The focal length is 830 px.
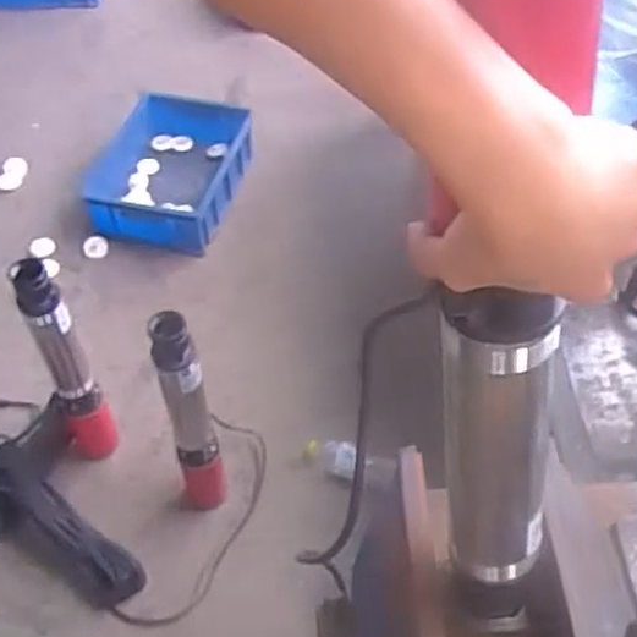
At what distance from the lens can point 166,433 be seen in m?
1.77

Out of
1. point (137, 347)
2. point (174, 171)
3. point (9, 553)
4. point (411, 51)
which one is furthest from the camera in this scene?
point (174, 171)

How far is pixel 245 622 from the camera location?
60.52 inches

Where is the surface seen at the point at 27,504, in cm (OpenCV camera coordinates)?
(-53.8, 34.3, 159.7)

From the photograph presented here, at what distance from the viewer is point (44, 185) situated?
2.27 meters

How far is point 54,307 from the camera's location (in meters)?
1.36

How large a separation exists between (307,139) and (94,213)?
633 millimetres

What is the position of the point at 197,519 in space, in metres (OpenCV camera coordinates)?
(-0.234, 0.388, 1.654)

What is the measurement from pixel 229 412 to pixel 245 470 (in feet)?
0.44

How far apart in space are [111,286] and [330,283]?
519 millimetres

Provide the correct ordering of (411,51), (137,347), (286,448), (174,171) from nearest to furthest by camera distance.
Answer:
(411,51)
(286,448)
(137,347)
(174,171)

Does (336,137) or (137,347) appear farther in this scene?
(336,137)

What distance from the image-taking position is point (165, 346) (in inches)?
49.65

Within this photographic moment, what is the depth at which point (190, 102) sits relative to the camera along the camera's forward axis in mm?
2297

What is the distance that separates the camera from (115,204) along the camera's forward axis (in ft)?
6.66

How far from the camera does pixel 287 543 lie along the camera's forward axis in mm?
1611

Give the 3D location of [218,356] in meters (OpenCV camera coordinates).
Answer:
(-0.220, 0.082, 1.856)

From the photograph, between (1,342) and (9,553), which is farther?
(1,342)

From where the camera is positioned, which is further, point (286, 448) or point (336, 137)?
point (336, 137)

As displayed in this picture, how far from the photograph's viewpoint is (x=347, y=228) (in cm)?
207.1

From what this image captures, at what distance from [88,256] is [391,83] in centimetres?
185.8

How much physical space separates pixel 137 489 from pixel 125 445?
10.7 cm

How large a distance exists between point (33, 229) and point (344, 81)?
77.99 inches
